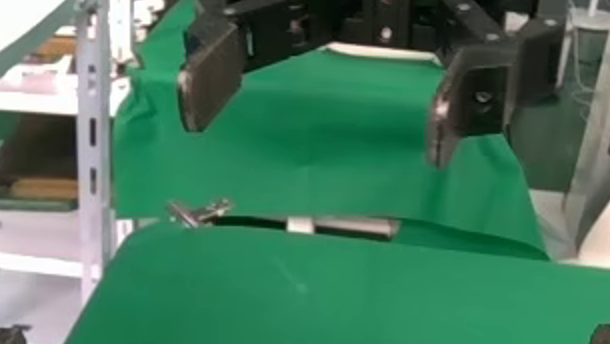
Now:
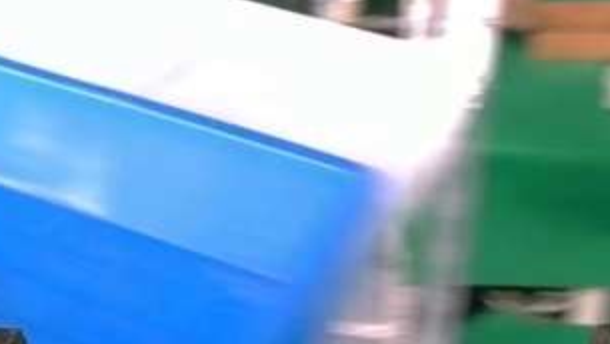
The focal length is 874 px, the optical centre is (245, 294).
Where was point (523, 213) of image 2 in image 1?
[228, 146]
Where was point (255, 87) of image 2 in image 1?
out of view
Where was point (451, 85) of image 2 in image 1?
out of view
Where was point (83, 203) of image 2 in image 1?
out of view
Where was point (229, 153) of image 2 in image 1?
out of view
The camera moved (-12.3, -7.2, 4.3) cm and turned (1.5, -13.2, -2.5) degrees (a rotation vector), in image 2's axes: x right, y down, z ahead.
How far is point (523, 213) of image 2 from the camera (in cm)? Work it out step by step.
In image 1: (228, 146)
Lens distortion: small
Corrected for the turn = (228, 146) rotated by (-1.5, 13.2, 2.5) degrees = (438, 170)
Disparity in x = 438 - 523 = -85 px
Pixels from centre = 438 - 245 = 193 px
Depth = (focal length · move right - pixels from centre · move ahead) / disparity = (874 · (-12.3) - 193 · 4.3) / (-85) = (-10750.2 - 829.9) / (-85) = -11580.1 / (-85) = 136.2 cm
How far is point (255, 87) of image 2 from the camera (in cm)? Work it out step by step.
In image 1: out of view, so can't triangulate
Depth ≈ 62.5 cm
